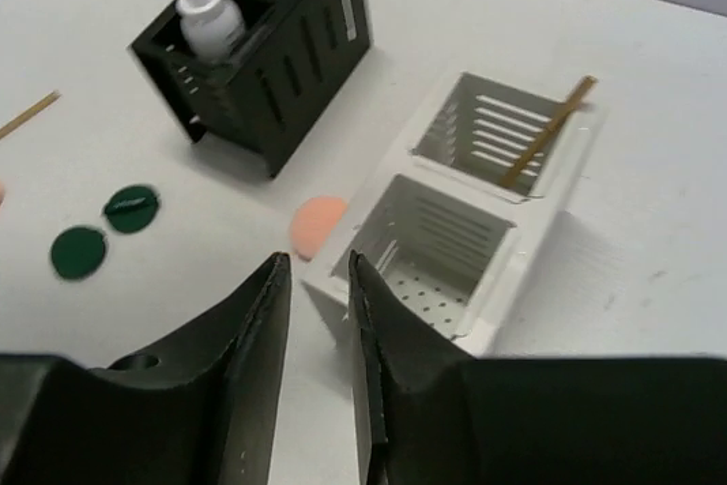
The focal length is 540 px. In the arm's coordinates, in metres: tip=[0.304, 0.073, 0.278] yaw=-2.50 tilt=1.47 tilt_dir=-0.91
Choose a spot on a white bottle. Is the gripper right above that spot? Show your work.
White bottle: pixel (208, 14)
Where the gripper would land: (393, 437)
Error right in the image: about -0.116 m
Error up in the image: about 0.271 m
Image right, in the arm's axes = (cos(yaw), sin(yaw)) = (cos(-2.50), sin(-2.50)) = (-0.801, -0.598)
Image up, in the arm's axes = (-sin(yaw), cos(yaw)) = (0.598, -0.801)
Move = error right * image right + error up * image up = -0.116 * (-0.801, -0.598) + 0.271 * (0.598, -0.801) = (0.255, -0.148) m
Goal = tip + move = (0.304, 0.073) + (0.255, -0.148) = (0.559, -0.075) m
Length of the move = sqrt(0.255^2 + (-0.148)^2) = 0.295 m
Lined up (within 0.02 m)? 0.295 >= 0.02, so no
